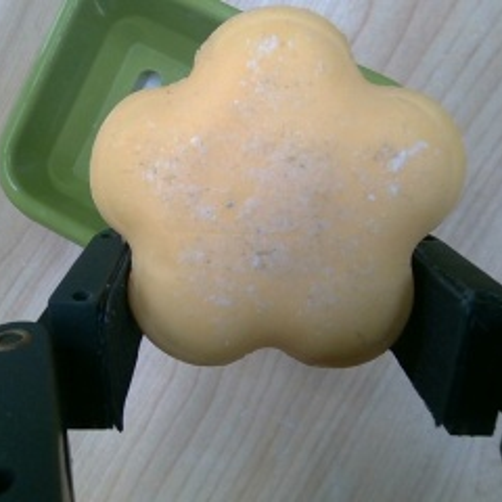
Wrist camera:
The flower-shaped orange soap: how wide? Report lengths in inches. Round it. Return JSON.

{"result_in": 2}

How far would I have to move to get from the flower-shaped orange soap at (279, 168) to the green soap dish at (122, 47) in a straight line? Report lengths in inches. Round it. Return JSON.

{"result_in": 5}

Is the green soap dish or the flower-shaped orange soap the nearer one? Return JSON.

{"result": "flower-shaped orange soap"}

